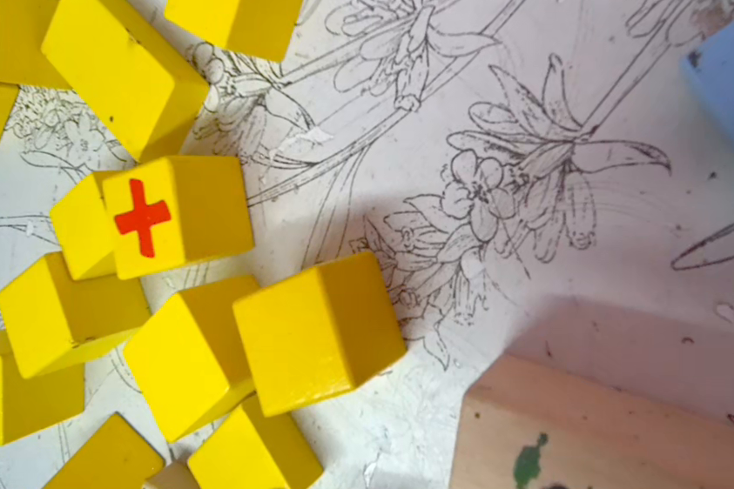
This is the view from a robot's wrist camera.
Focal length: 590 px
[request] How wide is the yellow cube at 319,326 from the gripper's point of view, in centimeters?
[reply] approximately 4.0 centimeters
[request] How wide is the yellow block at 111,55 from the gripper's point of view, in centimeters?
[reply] approximately 3.3 centimeters
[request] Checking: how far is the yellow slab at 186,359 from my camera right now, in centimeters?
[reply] approximately 16.1 centimeters
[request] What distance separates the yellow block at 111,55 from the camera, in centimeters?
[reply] approximately 19.1 centimeters
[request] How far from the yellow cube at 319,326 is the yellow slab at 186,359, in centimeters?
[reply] approximately 4.5 centimeters
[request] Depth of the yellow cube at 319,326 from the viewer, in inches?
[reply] approximately 5.6 inches
